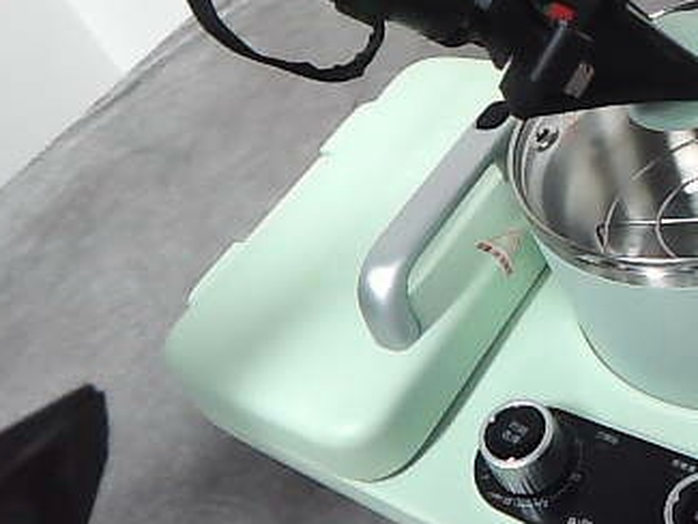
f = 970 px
Left or right of the claw is the lid seen at column 645, row 194? Format: JSON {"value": "right"}
Check whether the chrome handle seen at column 383, row 286 lies right of the TCP. Format: JSON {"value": false}
Give the along-axis distance from the fingertip plane to the chrome handle seen at column 383, row 286. I need it in centimeters. Format: JSON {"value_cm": 28.4}
Looking down the gripper's axis, how far ahead of the tips is the lid seen at column 645, row 194 in centimeters? Format: JSON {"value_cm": 26.5}
